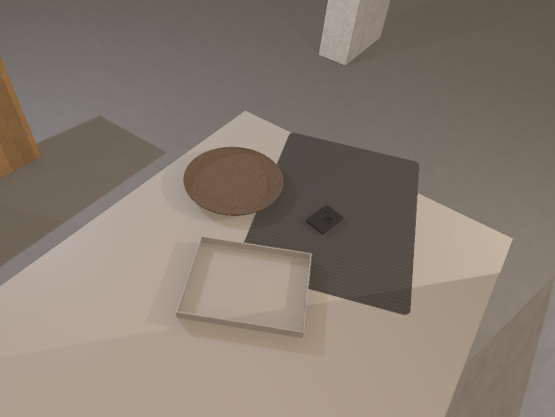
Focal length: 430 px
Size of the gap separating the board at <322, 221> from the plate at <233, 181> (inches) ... 3
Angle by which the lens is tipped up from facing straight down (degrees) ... 44
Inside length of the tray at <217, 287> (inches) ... 9
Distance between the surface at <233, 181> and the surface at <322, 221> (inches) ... 10
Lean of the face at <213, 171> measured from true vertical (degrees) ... 90
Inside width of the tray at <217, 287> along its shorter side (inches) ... 7
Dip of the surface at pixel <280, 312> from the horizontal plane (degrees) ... 0
